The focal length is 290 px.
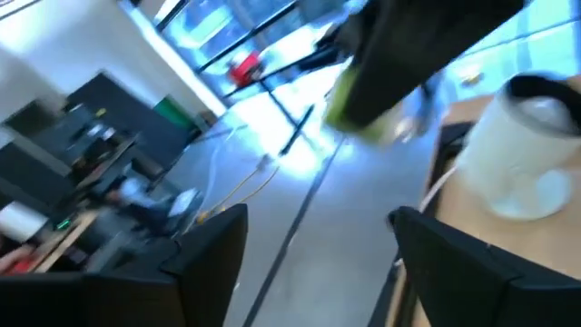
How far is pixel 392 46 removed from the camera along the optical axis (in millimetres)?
124

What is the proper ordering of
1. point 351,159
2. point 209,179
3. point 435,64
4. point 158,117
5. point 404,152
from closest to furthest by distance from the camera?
point 435,64 → point 404,152 → point 351,159 → point 209,179 → point 158,117

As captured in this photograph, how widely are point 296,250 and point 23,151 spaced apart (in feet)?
8.42

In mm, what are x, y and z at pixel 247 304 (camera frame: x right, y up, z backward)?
(-283, -854, -1808)

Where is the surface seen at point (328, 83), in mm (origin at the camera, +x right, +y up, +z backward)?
(395, 944, -3325)

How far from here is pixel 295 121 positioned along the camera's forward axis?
3.13 meters

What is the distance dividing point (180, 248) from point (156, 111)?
514.0 cm

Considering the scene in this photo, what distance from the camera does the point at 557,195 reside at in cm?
40.4

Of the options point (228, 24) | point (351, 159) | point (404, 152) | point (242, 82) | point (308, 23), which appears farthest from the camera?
point (228, 24)

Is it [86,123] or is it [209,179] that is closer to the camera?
[86,123]

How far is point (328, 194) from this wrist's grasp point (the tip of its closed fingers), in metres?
1.99

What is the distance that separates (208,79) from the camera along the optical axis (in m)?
4.85

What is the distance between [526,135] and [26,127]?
13.265 ft

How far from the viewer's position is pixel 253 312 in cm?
173.6

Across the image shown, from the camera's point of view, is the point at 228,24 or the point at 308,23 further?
the point at 228,24

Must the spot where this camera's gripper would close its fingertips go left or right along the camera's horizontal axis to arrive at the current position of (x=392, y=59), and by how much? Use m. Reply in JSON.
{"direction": "right", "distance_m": 0.033}

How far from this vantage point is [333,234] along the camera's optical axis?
5.863 ft

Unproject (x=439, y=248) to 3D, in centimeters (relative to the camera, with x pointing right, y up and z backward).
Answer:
(3.9, -2.2, -7.8)

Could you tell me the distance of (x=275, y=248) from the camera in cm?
201.7

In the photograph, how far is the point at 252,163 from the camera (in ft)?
10.35

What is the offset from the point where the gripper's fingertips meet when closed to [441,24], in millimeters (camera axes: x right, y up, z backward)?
(51, 77, -10)

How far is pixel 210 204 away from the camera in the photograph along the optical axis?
3.05m

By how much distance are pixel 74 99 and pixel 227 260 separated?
4608 mm

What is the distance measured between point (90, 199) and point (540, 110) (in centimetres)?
317.1

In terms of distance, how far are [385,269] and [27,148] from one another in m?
3.08

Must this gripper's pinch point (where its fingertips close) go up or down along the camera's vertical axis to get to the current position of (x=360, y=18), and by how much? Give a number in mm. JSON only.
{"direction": "up", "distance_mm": 110}

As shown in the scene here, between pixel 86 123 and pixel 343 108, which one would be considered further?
pixel 86 123
